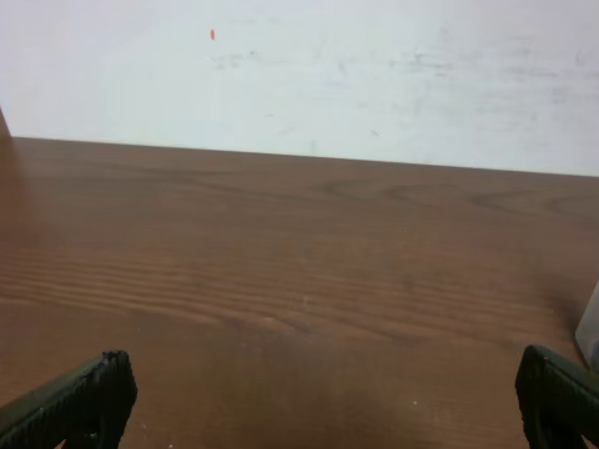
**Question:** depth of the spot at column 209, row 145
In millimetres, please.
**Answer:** 647

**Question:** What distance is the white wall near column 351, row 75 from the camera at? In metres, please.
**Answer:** 0.56

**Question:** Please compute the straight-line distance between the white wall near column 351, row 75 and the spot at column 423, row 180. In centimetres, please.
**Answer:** 18

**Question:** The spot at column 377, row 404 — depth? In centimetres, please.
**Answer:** 27

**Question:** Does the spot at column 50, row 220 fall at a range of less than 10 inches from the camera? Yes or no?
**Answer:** no

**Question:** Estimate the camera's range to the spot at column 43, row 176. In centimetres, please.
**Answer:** 56

